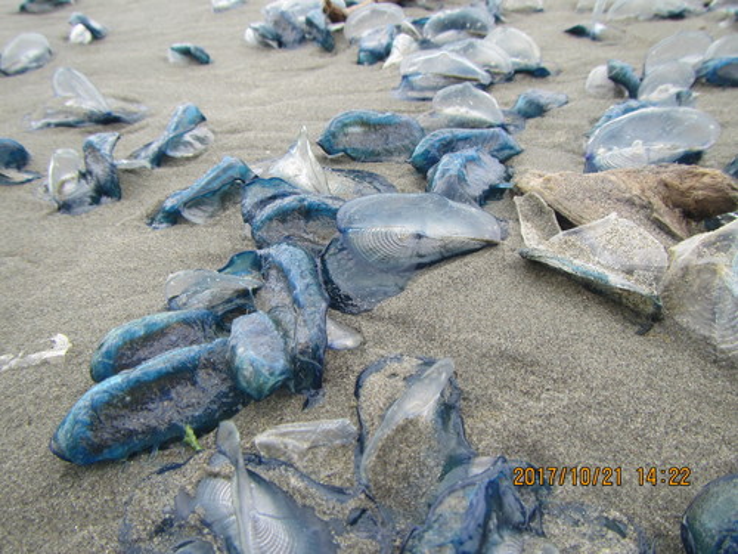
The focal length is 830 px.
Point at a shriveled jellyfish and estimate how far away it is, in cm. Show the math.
Location: (397, 244)
Edges: (322, 274), (484, 211)
Apparent size = √((484 − 322)² + (274 − 211)²) = 174 px
Real size ≈ 5.8 cm
Depth = focal length × real size ÷ apparent size = 830 × 5.8 ÷ 174 = 27.7 cm
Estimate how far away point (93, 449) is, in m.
0.220
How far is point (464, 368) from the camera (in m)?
0.240
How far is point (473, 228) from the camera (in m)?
0.286
